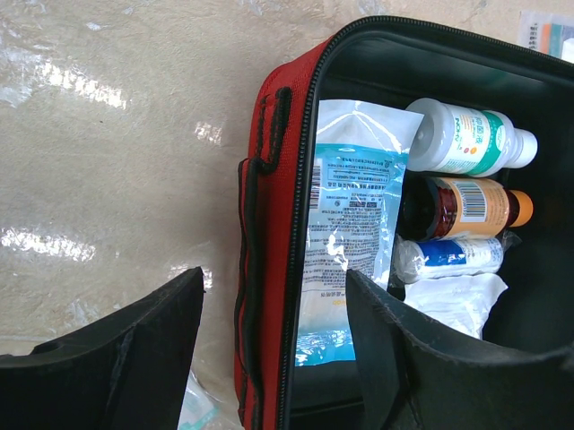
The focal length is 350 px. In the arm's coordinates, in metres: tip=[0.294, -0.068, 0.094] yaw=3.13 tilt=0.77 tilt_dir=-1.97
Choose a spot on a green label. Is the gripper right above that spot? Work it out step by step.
Green label: at (493, 152)
Going straight down, the gripper lands at: (260, 263)
Gap right in the image ≈ 0.157 m
Gap up in the image ≈ 0.056 m
Image right, in the arm's axes = (cos(yaw), sin(yaw)) = (cos(3.13), sin(3.13)) = (-1.000, 0.012)
Image up, in the arm's axes = (-sin(yaw), cos(yaw)) = (-0.012, -1.000)
Move = gap right · image right + gap up · image up = 0.157 · (-1.000, 0.012) + 0.056 · (-0.012, -1.000) = (-0.158, -0.054) m
New position = tip + move = (0.294, -0.068) + (-0.158, -0.054) = (0.136, -0.122) m
Length of the move = √((-0.158)² + (-0.054)²) = 0.167 m
Lined up (within 0.02 m)? 0.167 ≥ 0.02, so no
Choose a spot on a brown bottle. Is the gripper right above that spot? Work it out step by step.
Brown bottle: at (449, 208)
Going straight down, the gripper lands at: (260, 263)
Gap right in the image ≈ 0.126 m
Gap up in the image ≈ 0.020 m
Image right, in the arm's axes = (cos(yaw), sin(yaw)) = (cos(3.13), sin(3.13)) = (-1.000, 0.012)
Image up, in the arm's axes = (-sin(yaw), cos(yaw)) = (-0.012, -1.000)
Move = gap right · image right + gap up · image up = 0.126 · (-1.000, 0.012) + 0.020 · (-0.012, -1.000) = (-0.126, -0.018) m
New position = tip + move = (0.294, -0.068) + (-0.126, -0.018) = (0.168, -0.086) m
Length of the move = √((-0.126)² + (-0.018)²) = 0.127 m
Lined up (within 0.02 m)? 0.127 ≥ 0.02, so no
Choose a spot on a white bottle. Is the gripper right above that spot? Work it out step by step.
White bottle: at (463, 141)
Going straight down, the gripper lands at: (260, 263)
Gap right in the image ≈ 0.129 m
Gap up in the image ≈ 0.063 m
Image right, in the arm's axes = (cos(yaw), sin(yaw)) = (cos(3.13), sin(3.13)) = (-1.000, 0.012)
Image up, in the arm's axes = (-sin(yaw), cos(yaw)) = (-0.012, -1.000)
Move = gap right · image right + gap up · image up = 0.129 · (-1.000, 0.012) + 0.063 · (-0.012, -1.000) = (-0.130, -0.061) m
New position = tip + move = (0.294, -0.068) + (-0.130, -0.061) = (0.164, -0.129) m
Length of the move = √((-0.130)² + (-0.061)²) = 0.144 m
Lined up (within 0.02 m)? 0.144 ≥ 0.02, so no
